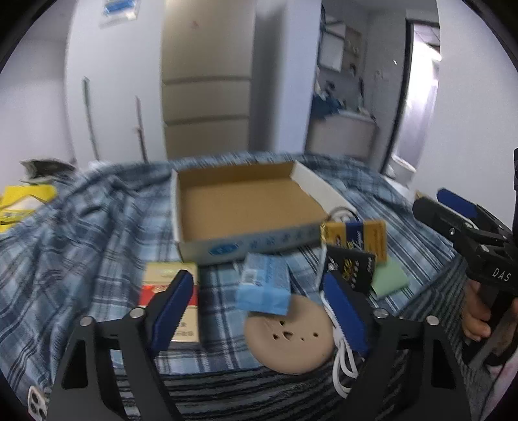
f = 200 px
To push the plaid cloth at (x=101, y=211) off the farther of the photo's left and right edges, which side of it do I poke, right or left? left
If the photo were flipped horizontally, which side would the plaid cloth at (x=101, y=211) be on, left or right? right
